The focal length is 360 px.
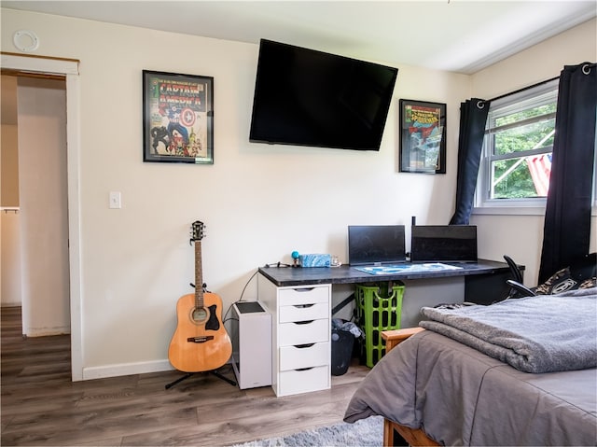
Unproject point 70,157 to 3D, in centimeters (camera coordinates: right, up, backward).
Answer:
(-153, 44, -243)

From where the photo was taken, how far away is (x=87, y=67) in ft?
7.99

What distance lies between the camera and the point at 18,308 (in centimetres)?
442

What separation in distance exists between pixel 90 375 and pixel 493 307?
2.54 metres

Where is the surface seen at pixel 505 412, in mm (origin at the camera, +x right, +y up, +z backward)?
(535, -490, -934)

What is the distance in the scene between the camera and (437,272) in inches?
103

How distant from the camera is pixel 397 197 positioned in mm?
3211

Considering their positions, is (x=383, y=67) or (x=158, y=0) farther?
(x=383, y=67)

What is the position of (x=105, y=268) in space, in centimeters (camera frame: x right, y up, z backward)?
(-134, -31, -251)

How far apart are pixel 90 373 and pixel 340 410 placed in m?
1.71

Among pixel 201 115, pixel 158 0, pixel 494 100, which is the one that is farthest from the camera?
pixel 494 100

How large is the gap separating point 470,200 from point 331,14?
2.00 meters

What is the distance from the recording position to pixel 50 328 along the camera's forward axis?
11.2ft

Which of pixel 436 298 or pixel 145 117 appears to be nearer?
pixel 145 117

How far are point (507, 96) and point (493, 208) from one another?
0.95m

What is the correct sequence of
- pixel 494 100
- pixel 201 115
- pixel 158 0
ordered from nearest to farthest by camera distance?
pixel 158 0 < pixel 201 115 < pixel 494 100

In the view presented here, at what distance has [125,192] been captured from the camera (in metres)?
2.53

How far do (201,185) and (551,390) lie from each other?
7.67 ft

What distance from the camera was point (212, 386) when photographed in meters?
2.37

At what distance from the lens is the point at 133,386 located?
2.38 metres

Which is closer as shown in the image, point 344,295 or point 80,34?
point 80,34

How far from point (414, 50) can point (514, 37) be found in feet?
2.32

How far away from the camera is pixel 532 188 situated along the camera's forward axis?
2883 mm
